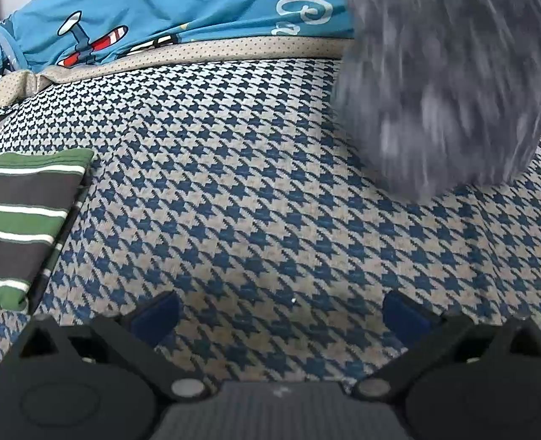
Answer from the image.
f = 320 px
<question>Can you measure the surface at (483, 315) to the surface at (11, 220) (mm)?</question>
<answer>I'd say 417mm.</answer>
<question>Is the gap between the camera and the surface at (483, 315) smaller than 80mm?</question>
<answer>No.</answer>
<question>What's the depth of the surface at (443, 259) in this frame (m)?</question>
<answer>It's about 0.213m away.</answer>
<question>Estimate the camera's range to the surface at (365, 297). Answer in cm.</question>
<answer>Approximately 20.3cm.</answer>
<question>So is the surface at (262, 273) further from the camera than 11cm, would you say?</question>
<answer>Yes.</answer>
